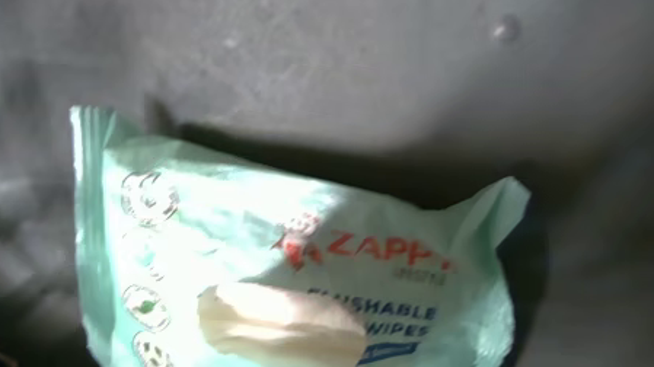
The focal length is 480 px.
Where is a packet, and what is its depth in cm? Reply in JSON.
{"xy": [197, 220], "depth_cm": 11.5}
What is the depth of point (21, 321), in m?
0.163
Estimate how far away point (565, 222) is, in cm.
13.4
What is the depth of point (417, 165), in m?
0.132
